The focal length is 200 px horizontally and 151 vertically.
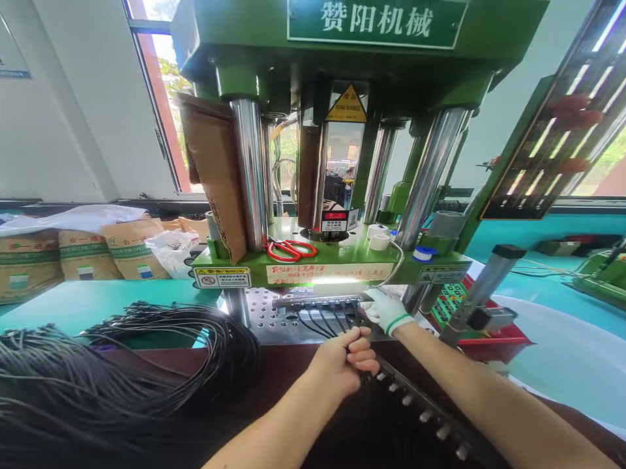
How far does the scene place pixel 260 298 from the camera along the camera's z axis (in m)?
0.530

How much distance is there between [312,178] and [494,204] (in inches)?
11.86

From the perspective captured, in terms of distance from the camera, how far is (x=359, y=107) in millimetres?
270

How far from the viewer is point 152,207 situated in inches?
70.46

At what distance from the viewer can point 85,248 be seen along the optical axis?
1.393 meters

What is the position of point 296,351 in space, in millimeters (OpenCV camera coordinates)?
(-32, 291, 386)

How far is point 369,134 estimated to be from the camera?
1.082 feet

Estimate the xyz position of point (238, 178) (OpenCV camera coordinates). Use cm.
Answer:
(-10.5, -10.4, 27.8)

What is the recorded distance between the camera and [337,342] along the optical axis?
0.293m

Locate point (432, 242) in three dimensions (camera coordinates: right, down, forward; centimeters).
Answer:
(19.6, 1.7, 35.1)

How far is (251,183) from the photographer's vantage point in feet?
0.916

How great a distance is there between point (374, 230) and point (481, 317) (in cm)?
24.3

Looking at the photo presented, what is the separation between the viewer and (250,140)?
251 millimetres

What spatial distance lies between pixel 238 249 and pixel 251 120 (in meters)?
0.230

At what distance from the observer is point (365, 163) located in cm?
35.7
